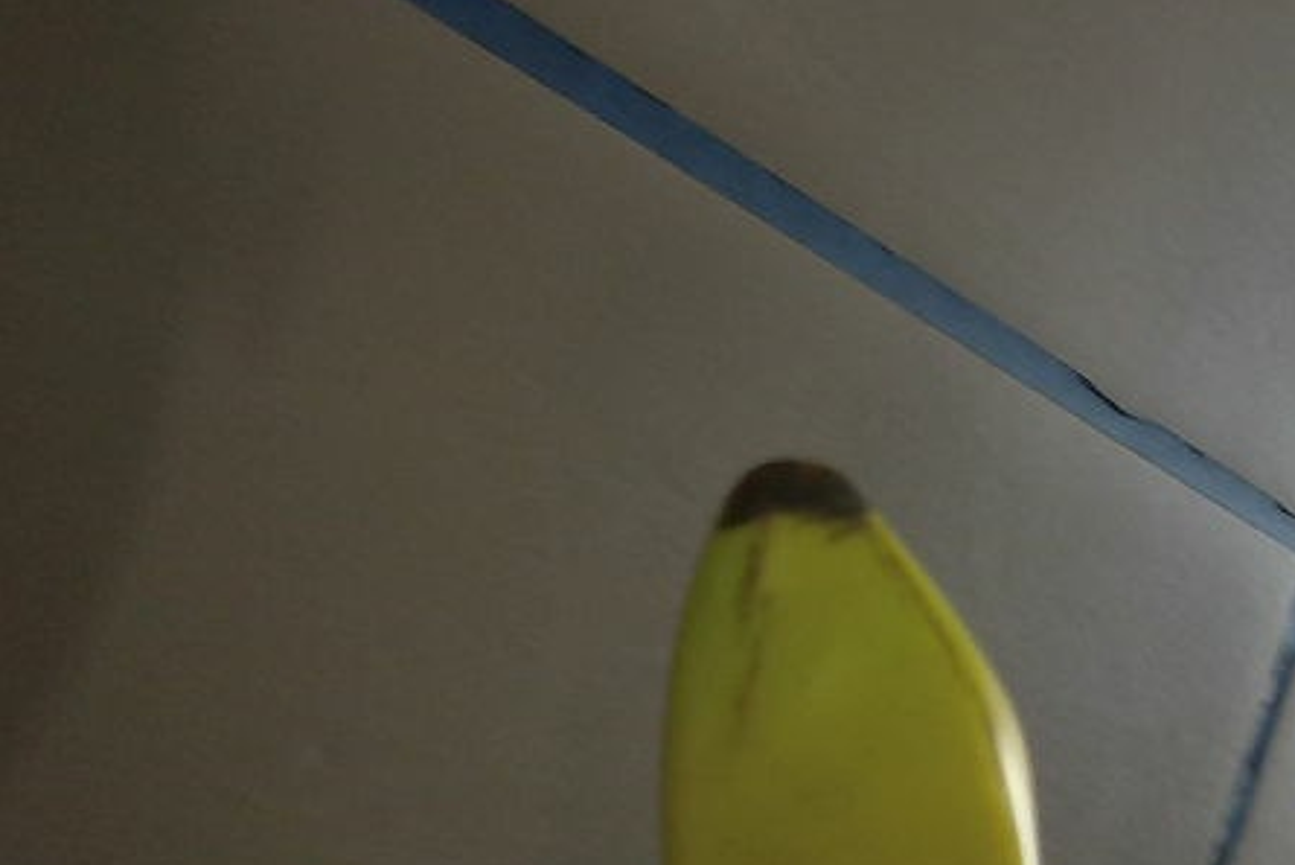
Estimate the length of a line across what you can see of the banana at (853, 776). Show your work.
Physical size ≈ 3.3 cm
Opposite edges: (665, 782), (1029, 771)
Size in pixels = √((1029 - 665)² + (782 - 771)²) = 364 px
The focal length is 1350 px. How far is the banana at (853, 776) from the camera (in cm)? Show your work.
Depth = focal length × physical size / size in pixels = 1350 × 3.3 / 364 = 12.2 cm
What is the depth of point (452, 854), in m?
0.263
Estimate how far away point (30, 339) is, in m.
0.217
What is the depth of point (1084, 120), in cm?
33.2
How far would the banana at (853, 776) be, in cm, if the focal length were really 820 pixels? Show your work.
Depth = focal length × physical size / size in pixels = 820 × 3.3 / 364 = 7.4 cm
